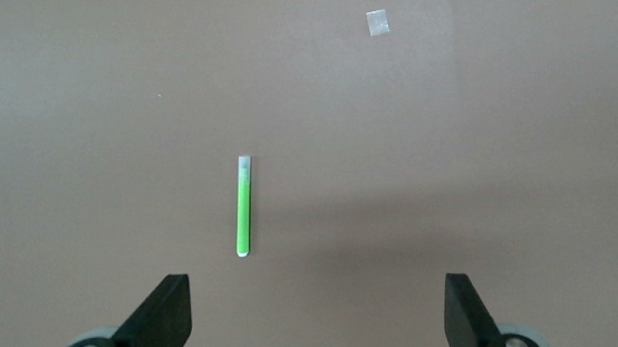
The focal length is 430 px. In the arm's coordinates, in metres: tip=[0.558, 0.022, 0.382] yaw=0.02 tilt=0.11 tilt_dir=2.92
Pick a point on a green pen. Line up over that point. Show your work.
Green pen: pixel (244, 160)
Spot straight below the gripper: (370, 149)
Gap right in the image ≈ -0.162 m
Gap up in the image ≈ -0.012 m
Image right, in the arm's axes = (cos(yaw), sin(yaw)) = (cos(0.02), sin(0.02)) = (1.000, 0.020)
Image up, in the arm's axes = (-sin(yaw), cos(yaw)) = (-0.020, 1.000)
Move = gap right * image right + gap up * image up = -0.162 * (1.000, 0.020) + (-0.012) * (-0.020, 1.000) = (-0.162, -0.015) m
Goal = tip + move = (0.558, 0.022) + (-0.162, -0.015) = (0.396, 0.007) m
Length of the move = sqrt((-0.162)^2 + (-0.015)^2) = 0.163 m
Lined up already (within 0.02 m)? 0.163 >= 0.02, so no
